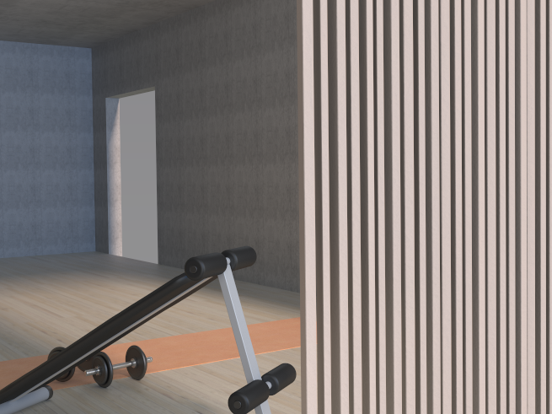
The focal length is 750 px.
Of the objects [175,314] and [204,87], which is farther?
[204,87]

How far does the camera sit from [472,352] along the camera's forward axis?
54.2 inches

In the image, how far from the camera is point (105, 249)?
9.88m

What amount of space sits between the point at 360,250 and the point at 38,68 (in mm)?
9245

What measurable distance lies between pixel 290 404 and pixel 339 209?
93.3 inches

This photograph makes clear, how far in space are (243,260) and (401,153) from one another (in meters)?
1.63

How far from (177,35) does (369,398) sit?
24.0 feet

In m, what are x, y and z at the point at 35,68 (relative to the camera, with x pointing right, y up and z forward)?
(-3.13, 1.80, 9.62)

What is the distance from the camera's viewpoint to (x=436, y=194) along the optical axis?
1278 mm

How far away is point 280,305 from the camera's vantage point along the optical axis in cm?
586

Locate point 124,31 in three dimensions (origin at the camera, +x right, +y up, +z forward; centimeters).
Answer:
(-183, 211, 892)

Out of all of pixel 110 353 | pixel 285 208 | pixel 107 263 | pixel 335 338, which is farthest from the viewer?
pixel 107 263

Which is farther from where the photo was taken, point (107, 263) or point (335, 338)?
point (107, 263)

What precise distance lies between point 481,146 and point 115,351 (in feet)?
11.3

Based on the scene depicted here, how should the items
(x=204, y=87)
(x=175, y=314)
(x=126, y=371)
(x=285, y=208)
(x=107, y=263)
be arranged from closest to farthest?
1. (x=126, y=371)
2. (x=175, y=314)
3. (x=285, y=208)
4. (x=204, y=87)
5. (x=107, y=263)

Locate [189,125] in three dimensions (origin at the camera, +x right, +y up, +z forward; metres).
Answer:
(-0.93, 0.87, 7.93)

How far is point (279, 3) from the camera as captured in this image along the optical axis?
6550mm

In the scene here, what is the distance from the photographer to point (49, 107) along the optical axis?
9733mm

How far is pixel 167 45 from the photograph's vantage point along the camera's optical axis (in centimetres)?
827

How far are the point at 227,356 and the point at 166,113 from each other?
4625 millimetres

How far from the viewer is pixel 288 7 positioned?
6444 millimetres

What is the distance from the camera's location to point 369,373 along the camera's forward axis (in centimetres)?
120

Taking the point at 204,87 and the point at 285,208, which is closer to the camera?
the point at 285,208
